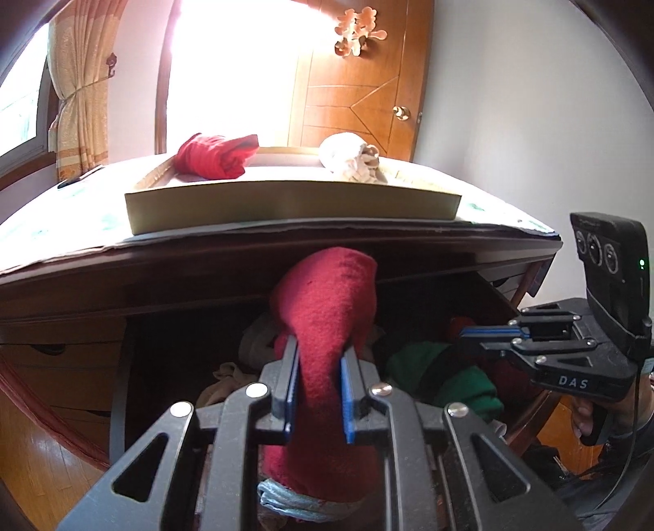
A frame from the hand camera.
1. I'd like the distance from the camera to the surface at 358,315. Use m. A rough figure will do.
0.13 meters
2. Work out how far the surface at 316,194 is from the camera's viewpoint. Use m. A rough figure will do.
0.18 meters
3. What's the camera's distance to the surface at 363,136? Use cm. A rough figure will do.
104 centimeters
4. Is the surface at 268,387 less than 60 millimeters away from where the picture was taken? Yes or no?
no
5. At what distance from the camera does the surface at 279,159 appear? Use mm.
394 millimeters
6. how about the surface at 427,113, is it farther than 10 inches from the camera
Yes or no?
yes
